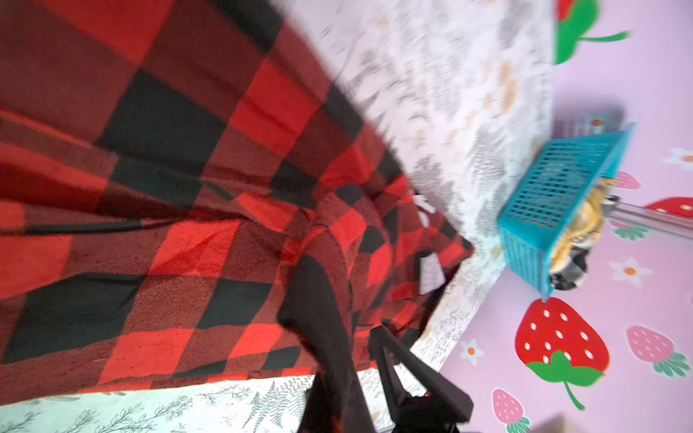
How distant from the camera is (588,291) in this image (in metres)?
0.569

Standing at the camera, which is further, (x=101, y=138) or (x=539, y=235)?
(x=539, y=235)

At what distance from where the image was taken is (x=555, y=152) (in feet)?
1.472

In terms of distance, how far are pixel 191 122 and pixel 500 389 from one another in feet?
2.631

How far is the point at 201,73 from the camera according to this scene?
0.389 ft

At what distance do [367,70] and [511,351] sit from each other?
72.0cm

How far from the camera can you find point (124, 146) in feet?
0.368

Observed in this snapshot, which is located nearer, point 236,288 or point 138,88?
point 138,88

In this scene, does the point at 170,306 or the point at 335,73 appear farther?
the point at 335,73

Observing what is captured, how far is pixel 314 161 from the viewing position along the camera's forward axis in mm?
177

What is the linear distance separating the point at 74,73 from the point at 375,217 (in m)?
0.187

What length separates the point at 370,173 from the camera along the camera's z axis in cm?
21.0

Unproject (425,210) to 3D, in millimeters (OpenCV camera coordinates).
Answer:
(100, -16, 277)

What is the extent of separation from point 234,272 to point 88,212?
0.080m

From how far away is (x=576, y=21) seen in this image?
35.1 centimetres

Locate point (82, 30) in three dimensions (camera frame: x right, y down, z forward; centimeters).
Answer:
(-10.0, -7.2, 9.5)

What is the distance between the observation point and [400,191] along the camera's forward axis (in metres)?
0.228
